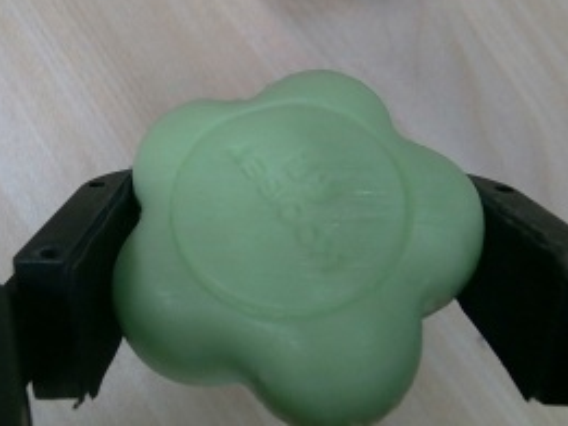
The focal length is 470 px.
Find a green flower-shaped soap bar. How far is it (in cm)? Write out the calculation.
Location: (305, 242)
Opposite edges: (135, 181), (451, 298)
Size in pixels = √((451 - 135)² + (298 - 181)²) = 337 px
True size ≈ 5.4 cm
Distance from the camera = focal length · true size / size in pixels = 470 · 5.4 / 337 = 7.5 cm
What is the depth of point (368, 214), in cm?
7.0
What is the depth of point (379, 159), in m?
0.073
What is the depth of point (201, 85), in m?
0.156
